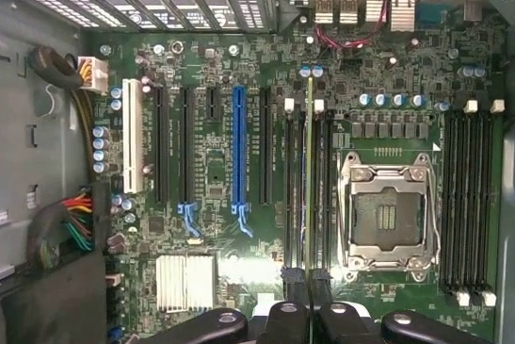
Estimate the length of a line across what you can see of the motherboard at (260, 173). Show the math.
True size: about 31.7 cm
Endpoints: (97, 173), (499, 175)
Size in the image = sqrt((499 - 97)^2 + (175 - 173)^2) = 402 px
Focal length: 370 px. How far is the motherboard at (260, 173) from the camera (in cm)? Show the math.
Distance = focal length * true size / size in the image = 370 * 31.7 / 402 = 29.2 cm
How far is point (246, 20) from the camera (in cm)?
25.7
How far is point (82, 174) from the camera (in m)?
0.286
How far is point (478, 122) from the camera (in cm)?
28.5
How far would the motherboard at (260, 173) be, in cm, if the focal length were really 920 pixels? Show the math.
Distance = focal length * true size / size in the image = 920 * 31.7 / 402 = 72.5 cm
